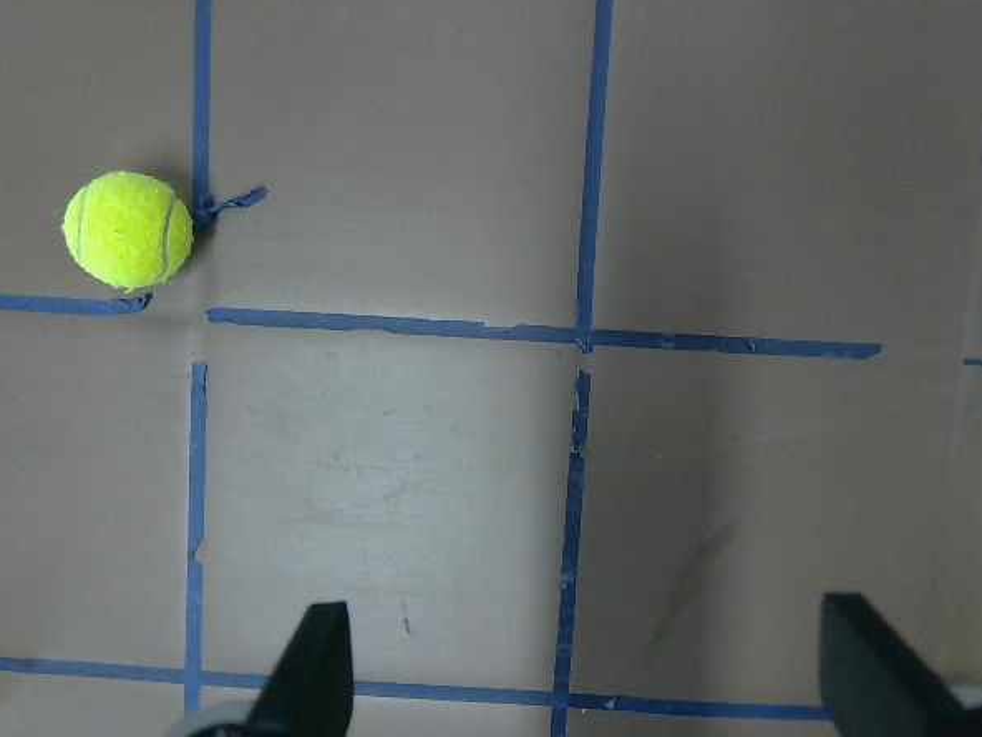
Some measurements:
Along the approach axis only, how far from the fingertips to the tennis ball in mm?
264 mm
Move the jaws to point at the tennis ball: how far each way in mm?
227 mm to the left; 87 mm up
